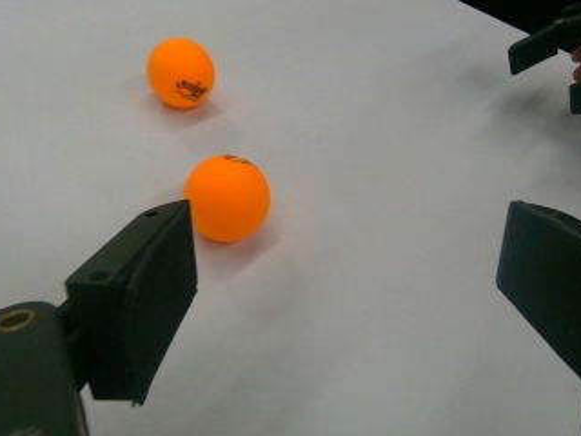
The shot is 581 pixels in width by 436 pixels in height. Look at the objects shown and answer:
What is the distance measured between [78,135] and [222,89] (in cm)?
9.8

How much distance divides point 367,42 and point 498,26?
0.684ft

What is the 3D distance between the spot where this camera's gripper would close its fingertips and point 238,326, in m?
0.081

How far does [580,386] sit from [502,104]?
0.248 metres

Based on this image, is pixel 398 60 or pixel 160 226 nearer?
pixel 160 226

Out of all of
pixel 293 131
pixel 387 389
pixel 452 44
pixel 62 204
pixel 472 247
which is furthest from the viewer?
pixel 452 44

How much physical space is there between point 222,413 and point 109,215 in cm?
10.6

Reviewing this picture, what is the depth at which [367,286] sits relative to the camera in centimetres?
19.4

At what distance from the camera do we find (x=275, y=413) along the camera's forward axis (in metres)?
0.150

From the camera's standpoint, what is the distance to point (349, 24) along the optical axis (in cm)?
38.4

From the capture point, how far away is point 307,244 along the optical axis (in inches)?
8.02

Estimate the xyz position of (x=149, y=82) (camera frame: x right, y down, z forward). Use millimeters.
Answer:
(-84, -81, 240)

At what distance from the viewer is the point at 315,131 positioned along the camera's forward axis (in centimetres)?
26.5

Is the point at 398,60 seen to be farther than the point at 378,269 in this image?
Yes

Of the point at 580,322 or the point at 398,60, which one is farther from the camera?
the point at 398,60

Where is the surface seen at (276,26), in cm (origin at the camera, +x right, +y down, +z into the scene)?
(-1.2, -17.1, 35.2)

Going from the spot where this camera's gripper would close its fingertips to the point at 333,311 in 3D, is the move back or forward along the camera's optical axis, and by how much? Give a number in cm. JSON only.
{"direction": "forward", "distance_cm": 7.1}

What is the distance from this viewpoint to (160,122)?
0.790ft

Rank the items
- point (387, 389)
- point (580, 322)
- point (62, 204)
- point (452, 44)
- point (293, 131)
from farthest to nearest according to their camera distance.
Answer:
point (452, 44), point (293, 131), point (62, 204), point (387, 389), point (580, 322)

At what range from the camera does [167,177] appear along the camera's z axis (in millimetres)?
214

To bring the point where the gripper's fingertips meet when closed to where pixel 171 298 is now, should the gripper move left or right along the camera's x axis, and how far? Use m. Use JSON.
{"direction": "left", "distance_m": 0.040}

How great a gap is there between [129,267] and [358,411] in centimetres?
12.2

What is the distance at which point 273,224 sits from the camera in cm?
20.8

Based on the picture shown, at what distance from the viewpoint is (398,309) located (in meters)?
0.188

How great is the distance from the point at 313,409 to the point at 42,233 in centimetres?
13.9

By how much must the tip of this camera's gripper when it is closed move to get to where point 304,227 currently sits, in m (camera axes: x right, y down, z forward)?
(-0.007, 0.003, 0.099)

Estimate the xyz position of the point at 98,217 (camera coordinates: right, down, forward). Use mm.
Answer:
(-90, 0, 190)
